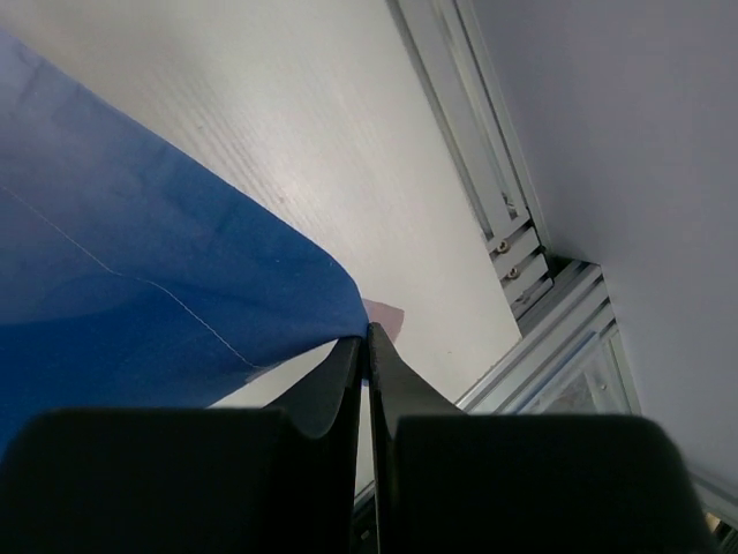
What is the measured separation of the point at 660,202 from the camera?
0.326m

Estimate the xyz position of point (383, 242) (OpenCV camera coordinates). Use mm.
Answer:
(9, -22, 304)

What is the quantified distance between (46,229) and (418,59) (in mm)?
231

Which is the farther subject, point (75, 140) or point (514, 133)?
point (514, 133)

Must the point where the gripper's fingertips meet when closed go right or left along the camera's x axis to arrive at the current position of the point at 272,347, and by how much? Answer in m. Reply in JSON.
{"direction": "left", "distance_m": 0.038}

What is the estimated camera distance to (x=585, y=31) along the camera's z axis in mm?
284

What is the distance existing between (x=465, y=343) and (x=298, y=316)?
211 mm

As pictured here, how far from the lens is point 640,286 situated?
1.307ft

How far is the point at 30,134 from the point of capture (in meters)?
0.186

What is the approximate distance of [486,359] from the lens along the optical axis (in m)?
0.381

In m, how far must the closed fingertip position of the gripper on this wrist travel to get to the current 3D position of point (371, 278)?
0.158

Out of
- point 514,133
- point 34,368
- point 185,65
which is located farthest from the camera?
point 514,133

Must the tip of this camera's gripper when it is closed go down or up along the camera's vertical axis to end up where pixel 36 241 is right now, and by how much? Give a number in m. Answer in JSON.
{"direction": "up", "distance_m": 0.032}

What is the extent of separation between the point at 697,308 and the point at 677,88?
19.1cm

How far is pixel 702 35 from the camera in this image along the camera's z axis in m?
0.238

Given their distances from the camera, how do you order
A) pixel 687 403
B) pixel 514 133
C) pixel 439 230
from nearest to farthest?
pixel 439 230
pixel 514 133
pixel 687 403

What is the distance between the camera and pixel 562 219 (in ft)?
1.367

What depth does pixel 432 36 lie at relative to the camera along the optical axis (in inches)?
11.59

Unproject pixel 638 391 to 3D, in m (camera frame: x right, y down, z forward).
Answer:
(0.305, 0.131, 0.509)

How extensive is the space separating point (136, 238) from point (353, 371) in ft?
0.435

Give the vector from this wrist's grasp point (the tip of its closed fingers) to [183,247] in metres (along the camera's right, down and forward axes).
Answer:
(-0.076, -0.030, 0.040)

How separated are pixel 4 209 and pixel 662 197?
386 mm

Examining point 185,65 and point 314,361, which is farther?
point 314,361

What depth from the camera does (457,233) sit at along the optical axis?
333mm

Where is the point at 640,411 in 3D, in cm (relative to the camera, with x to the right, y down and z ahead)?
(31.7, 15.8, 52.5)

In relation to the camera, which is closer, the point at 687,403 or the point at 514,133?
the point at 514,133

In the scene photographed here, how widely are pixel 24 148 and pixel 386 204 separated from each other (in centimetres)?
19.1
